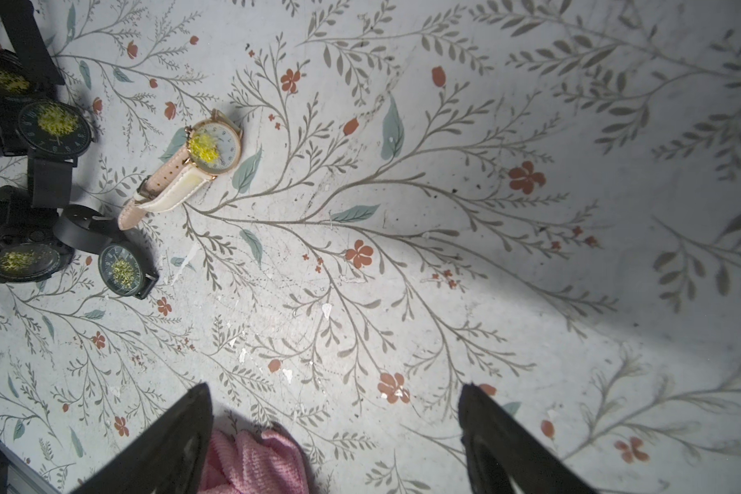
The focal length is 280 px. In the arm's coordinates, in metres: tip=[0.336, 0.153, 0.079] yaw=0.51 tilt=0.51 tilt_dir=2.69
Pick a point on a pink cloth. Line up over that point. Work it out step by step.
Pink cloth: pixel (246, 465)
Going straight down, the gripper lands at: (379, 328)
Gap right in the image ≈ -0.081 m
Gap up in the image ≈ -0.088 m
Image right, in the arm's axes = (cos(yaw), sin(yaw)) = (cos(0.51), sin(0.51)) = (0.873, 0.488)
Image up, in the arm's axes = (-sin(yaw), cos(yaw)) = (-0.488, 0.873)
Move = gap right × image right + gap up × image up = -0.081 × (0.873, 0.488) + (-0.088) × (-0.488, 0.873) = (-0.028, -0.116) m
Goal = tip + move = (0.336, 0.153) + (-0.028, -0.116) = (0.308, 0.037) m
Length of the move = √((-0.028)² + (-0.116)²) = 0.119 m
Lined up already (within 0.02 m)? 0.119 ≥ 0.02, so no
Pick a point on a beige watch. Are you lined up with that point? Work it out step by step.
Beige watch: pixel (210, 153)
Going straight down, the gripper lands at: (379, 328)
Gap right in the image ≈ -0.100 m
Gap up in the image ≈ 0.097 m
Image right, in the arm's axes = (cos(yaw), sin(yaw)) = (cos(0.51), sin(0.51)) = (0.873, 0.488)
Image up, in the arm's axes = (-sin(yaw), cos(yaw)) = (-0.488, 0.873)
Move = gap right × image right + gap up × image up = -0.100 × (0.873, 0.488) + 0.097 × (-0.488, 0.873) = (-0.135, 0.036) m
Goal = tip + move = (0.336, 0.153) + (-0.135, 0.036) = (0.201, 0.189) m
Length of the move = √((-0.135)² + 0.036²) = 0.140 m
Lined up (within 0.02 m)? 0.140 ≥ 0.02, so no
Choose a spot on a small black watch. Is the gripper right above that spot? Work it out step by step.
Small black watch: pixel (87, 230)
Going straight down, the gripper lands at: (379, 328)
Gap right in the image ≈ -0.212 m
Gap up in the image ≈ 0.052 m
Image right, in the arm's axes = (cos(yaw), sin(yaw)) = (cos(0.51), sin(0.51)) = (0.873, 0.488)
Image up, in the arm's axes = (-sin(yaw), cos(yaw)) = (-0.488, 0.873)
Move = gap right × image right + gap up × image up = -0.212 × (0.873, 0.488) + 0.052 × (-0.488, 0.873) = (-0.210, -0.058) m
Goal = tip + move = (0.336, 0.153) + (-0.210, -0.058) = (0.126, 0.095) m
Length of the move = √((-0.210)² + (-0.058)²) = 0.218 m
Lined up (within 0.02 m)? 0.218 ≥ 0.02, so no
